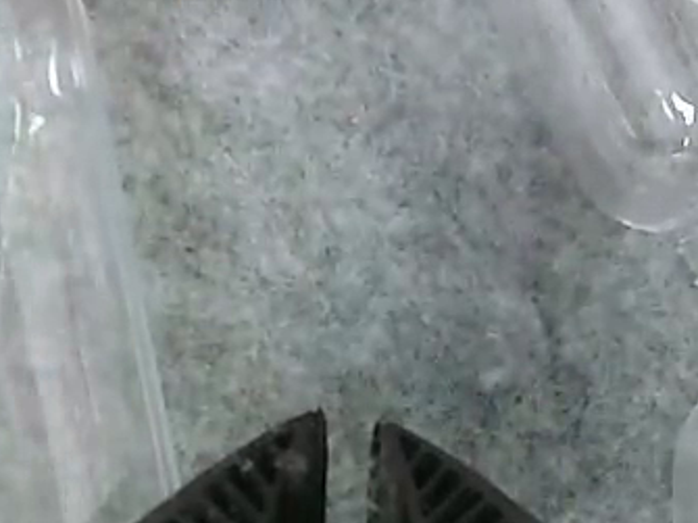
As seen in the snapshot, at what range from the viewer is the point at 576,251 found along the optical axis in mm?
178

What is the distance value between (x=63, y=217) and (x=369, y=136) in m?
0.055

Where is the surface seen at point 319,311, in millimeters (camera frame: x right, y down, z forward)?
(-5, 9, 162)

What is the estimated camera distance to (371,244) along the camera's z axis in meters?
0.168

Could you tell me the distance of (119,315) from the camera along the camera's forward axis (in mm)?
154

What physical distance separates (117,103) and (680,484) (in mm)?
122

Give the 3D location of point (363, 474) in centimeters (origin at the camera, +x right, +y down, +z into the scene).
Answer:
(0.2, 3.6, 15.7)

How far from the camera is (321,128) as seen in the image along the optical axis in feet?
0.561

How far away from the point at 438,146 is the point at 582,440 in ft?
0.199

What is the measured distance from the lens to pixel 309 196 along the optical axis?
0.548 feet

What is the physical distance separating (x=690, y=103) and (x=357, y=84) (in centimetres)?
7.2

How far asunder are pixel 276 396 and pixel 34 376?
0.037m

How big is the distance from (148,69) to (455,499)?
93 mm

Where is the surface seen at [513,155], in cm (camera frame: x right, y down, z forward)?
(3.2, -2.0, 17.9)

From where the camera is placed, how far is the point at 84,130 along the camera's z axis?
0.161 m

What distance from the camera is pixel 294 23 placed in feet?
0.573

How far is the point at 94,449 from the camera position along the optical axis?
0.485ft

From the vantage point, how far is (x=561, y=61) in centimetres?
18.7
